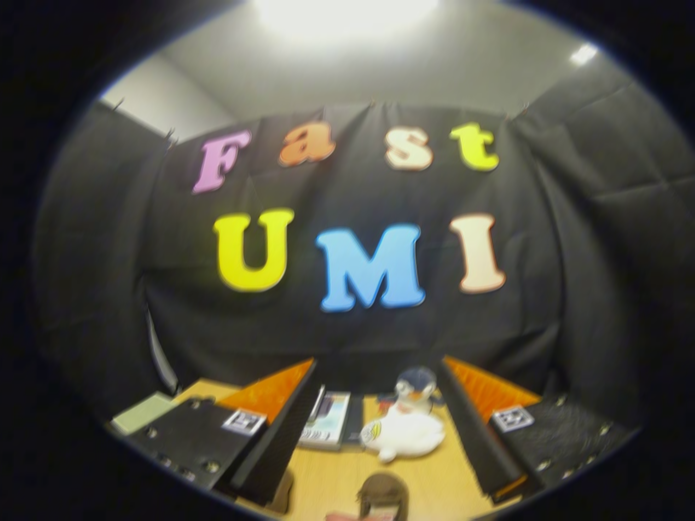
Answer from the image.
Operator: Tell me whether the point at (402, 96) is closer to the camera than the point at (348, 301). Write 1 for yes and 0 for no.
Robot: 0
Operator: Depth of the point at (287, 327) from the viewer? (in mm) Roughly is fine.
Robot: 805 mm.
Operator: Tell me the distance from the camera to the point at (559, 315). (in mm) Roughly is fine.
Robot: 641 mm.
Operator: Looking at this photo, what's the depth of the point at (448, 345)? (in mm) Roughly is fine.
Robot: 716 mm.
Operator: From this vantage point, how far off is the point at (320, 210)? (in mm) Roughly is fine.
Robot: 851 mm.
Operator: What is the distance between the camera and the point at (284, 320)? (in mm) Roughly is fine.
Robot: 809 mm.
